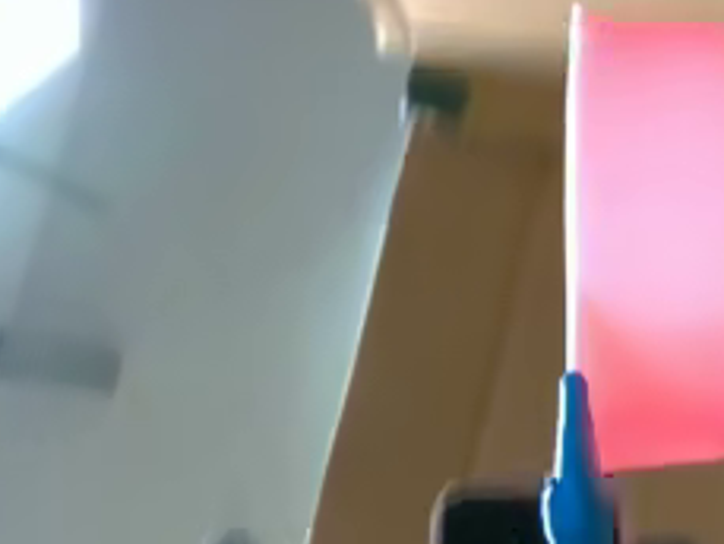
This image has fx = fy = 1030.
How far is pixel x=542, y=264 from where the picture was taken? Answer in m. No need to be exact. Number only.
0.9

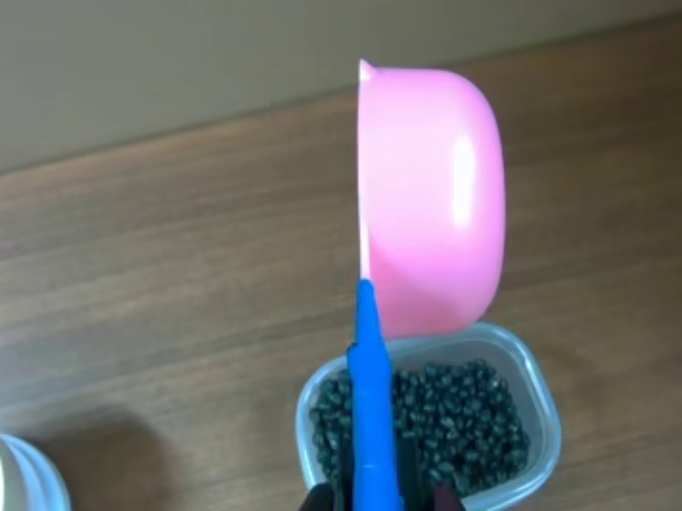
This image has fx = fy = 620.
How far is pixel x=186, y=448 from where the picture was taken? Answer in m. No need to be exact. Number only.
0.5

